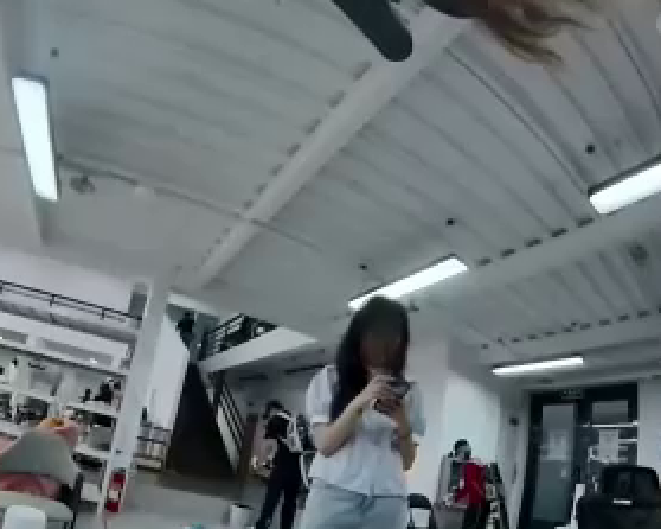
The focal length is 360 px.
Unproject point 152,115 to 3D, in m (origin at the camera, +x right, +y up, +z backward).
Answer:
(-1.067, 1.054, -2.204)

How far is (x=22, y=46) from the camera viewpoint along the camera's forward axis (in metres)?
1.53

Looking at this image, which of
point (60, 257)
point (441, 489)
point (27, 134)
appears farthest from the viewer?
point (441, 489)

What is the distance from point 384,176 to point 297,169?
65.1cm

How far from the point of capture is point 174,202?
2994 millimetres

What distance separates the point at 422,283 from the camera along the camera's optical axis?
3131mm

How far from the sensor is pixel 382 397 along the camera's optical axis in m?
1.14

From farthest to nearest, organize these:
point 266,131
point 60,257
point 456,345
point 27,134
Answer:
point 456,345 → point 60,257 → point 266,131 → point 27,134

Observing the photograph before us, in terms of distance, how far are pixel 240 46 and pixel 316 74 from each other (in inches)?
17.05

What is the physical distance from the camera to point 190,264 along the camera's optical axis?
3972 mm

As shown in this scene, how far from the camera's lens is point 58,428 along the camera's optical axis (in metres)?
1.50

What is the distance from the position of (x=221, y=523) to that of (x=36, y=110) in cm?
429.7

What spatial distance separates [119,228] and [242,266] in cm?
140.3

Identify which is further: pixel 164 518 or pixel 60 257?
pixel 60 257

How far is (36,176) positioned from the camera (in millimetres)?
2020

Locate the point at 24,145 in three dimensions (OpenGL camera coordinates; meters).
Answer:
(-1.797, 0.911, -1.757)

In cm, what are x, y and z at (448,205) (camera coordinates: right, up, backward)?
(90.2, 45.6, -299.8)

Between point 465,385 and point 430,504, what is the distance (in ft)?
5.38

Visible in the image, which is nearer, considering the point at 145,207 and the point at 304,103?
the point at 304,103

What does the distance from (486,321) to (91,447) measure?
472.6cm

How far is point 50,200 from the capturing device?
2.81 metres

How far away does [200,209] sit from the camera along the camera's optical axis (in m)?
3.09
